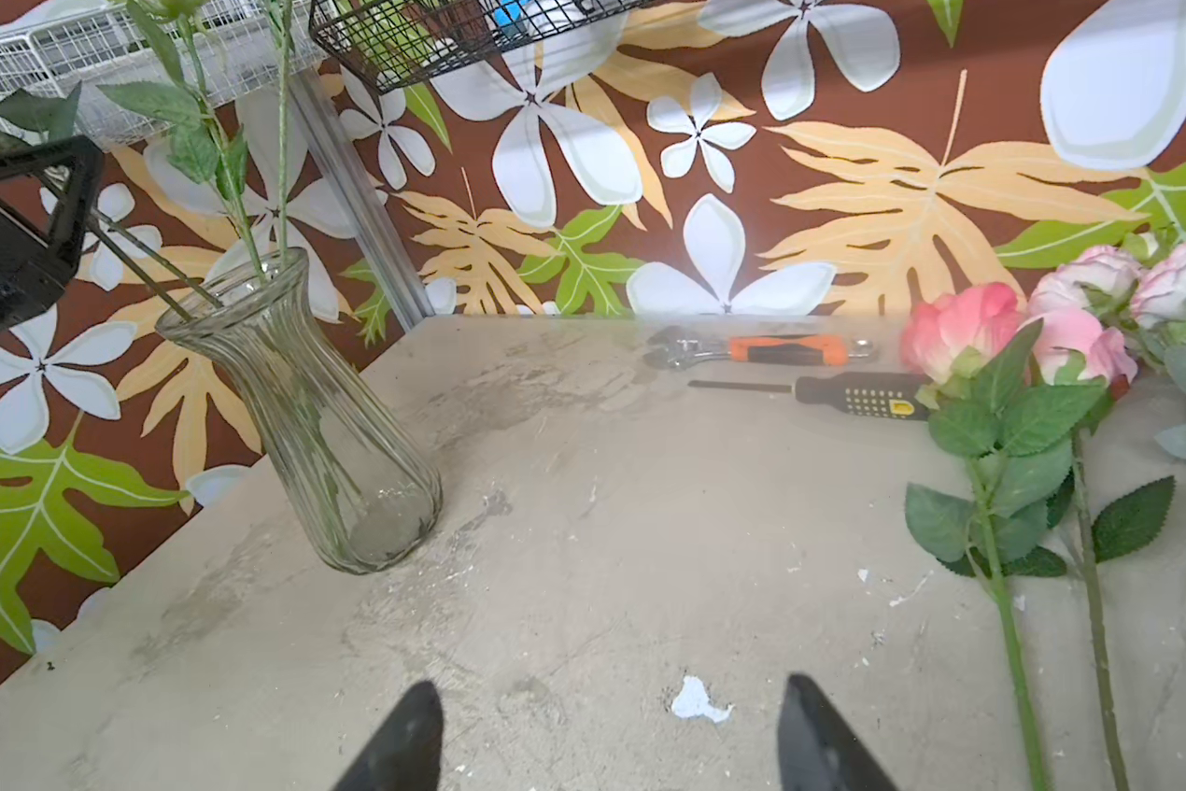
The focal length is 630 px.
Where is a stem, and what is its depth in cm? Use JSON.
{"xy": [1085, 521], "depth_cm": 31.3}
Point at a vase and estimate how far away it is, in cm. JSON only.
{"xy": [362, 486], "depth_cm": 45.1}
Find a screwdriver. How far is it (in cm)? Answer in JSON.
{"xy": [861, 392], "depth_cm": 42.5}
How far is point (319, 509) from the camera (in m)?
0.453
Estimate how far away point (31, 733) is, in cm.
46.4
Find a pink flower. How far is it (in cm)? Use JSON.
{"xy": [967, 322], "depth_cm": 38.5}
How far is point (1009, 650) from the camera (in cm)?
28.1
